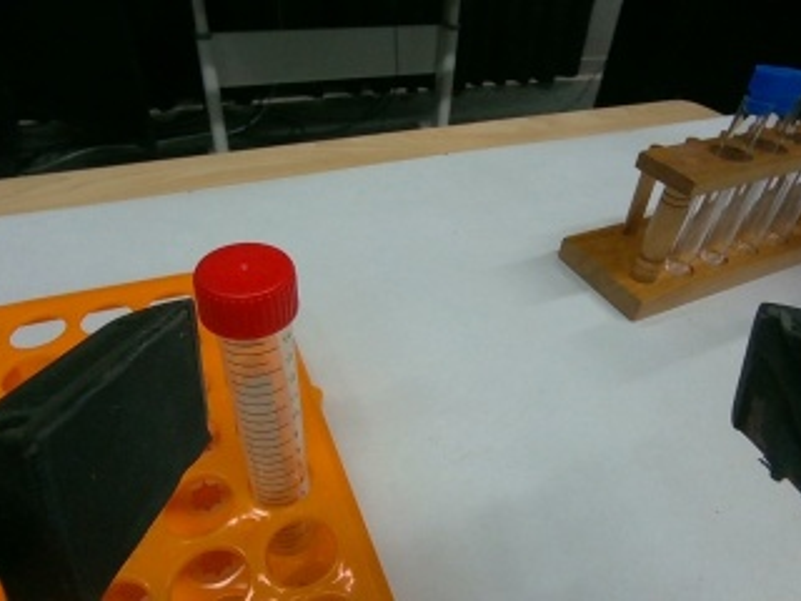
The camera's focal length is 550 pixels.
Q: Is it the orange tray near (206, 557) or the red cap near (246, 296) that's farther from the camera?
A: the orange tray
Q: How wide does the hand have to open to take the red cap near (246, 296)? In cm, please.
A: 2 cm
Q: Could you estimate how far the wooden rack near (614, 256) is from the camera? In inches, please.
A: 13 in
